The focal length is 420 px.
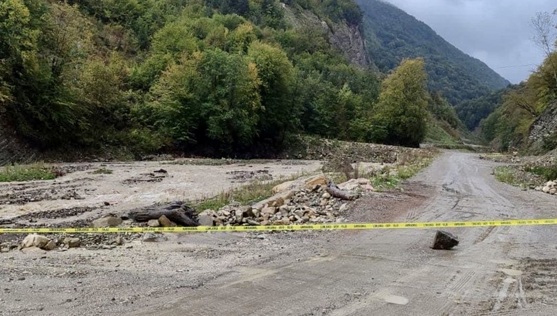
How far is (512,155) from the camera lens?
53159 mm

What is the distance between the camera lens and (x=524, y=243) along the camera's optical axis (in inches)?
323

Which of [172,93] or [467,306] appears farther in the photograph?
[172,93]

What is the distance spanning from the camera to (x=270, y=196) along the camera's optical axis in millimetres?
14014

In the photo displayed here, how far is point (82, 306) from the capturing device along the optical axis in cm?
477

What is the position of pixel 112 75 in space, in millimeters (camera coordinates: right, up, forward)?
(-15790, 7816, 41005)

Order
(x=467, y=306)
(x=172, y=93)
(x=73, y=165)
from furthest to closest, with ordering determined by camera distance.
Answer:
(x=172, y=93), (x=73, y=165), (x=467, y=306)

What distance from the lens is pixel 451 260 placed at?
688cm

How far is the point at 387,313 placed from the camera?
453 centimetres

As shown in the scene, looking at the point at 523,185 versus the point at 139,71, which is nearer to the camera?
the point at 523,185

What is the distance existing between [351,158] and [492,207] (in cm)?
3536

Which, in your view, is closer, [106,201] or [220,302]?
[220,302]

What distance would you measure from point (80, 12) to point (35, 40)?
30081mm

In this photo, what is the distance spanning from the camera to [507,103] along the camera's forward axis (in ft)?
195

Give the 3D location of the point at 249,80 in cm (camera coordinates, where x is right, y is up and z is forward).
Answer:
(-312, 853, 4663)

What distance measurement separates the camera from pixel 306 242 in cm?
847

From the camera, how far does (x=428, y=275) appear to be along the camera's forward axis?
19.6 feet

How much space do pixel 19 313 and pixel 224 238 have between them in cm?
464

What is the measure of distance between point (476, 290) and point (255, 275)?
9.65 ft

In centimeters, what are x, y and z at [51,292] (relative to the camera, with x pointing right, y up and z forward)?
(-275, -164, 523)

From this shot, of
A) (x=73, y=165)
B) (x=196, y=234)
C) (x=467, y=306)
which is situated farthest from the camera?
(x=73, y=165)

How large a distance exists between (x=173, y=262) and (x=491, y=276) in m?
4.81

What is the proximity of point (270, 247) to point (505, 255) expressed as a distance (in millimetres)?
4169
